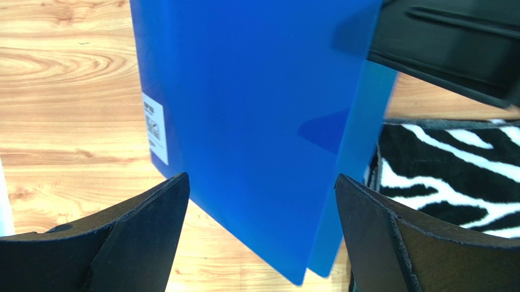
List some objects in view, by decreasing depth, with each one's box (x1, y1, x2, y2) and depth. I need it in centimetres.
1. white object: [0, 160, 15, 236]; 35.3 cm
2. zebra print cloth: [365, 120, 520, 238]; 29.7 cm
3. black plastic tray: [368, 0, 520, 108]; 10.4 cm

